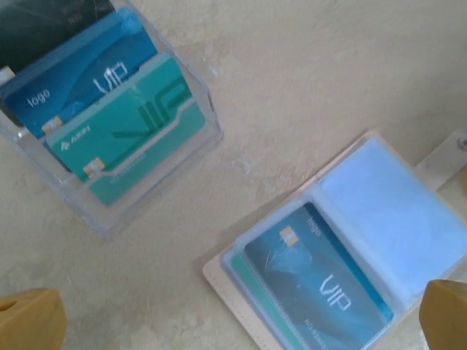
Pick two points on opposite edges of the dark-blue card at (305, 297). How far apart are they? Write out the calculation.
Physical size ≈ 6.5 cm
Edge pixels: (269, 324), (354, 262)
Size in the image = √((354 − 269)² + (324 − 262)²) = 105 px
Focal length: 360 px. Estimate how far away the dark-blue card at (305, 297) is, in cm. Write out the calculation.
Depth = focal length × physical size ÷ size in the image = 360 × 6.5 ÷ 105 = 22.3 cm
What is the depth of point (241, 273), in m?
0.214
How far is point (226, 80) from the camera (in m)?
0.271
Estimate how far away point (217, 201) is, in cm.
23.9
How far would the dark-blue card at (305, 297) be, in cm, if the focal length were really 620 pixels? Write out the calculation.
Depth = focal length × physical size ÷ size in the image = 620 × 6.5 ÷ 105 = 38.4 cm
